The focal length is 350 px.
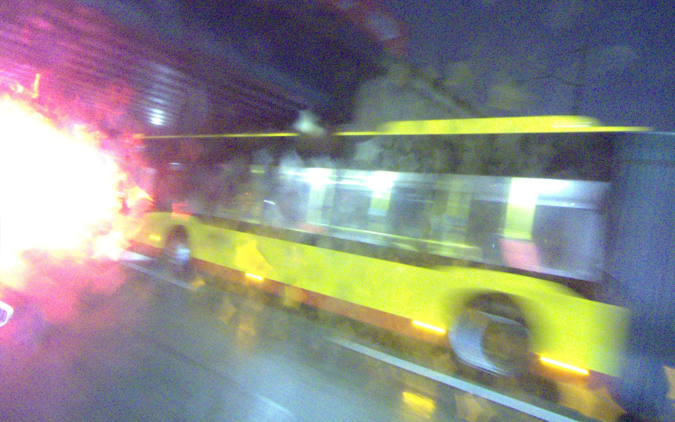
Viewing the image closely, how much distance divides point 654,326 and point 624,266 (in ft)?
1.82

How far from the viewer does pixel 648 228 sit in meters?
3.24

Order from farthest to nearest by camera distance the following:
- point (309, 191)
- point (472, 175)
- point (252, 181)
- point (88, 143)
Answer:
point (88, 143) > point (252, 181) > point (309, 191) > point (472, 175)

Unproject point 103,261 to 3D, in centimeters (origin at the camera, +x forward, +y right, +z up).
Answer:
(793, -538, -89)

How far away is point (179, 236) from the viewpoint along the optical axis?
7050 mm

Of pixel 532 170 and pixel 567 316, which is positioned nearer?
pixel 567 316

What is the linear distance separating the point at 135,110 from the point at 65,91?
2.56m

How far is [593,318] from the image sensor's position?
3.37 m

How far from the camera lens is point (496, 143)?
13.0 ft

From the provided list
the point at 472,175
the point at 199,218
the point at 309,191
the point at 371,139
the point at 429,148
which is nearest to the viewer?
the point at 472,175

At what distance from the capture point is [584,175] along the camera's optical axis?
136 inches

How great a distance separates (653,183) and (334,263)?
357 cm

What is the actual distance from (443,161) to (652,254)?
2.17 meters

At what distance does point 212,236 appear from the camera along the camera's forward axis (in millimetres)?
6409

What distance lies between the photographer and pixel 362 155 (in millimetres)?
4935

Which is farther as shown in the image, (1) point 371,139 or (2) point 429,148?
(1) point 371,139

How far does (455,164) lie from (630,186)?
1.68 m

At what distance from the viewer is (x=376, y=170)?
16.1 feet

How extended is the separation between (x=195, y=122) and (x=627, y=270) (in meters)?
17.6

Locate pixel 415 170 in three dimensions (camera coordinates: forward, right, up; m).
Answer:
(4.43, 0.98, 0.61)

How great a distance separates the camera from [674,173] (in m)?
3.20

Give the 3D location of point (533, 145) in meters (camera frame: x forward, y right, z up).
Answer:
(3.68, 2.06, 0.77)

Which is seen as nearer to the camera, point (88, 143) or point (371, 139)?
point (371, 139)
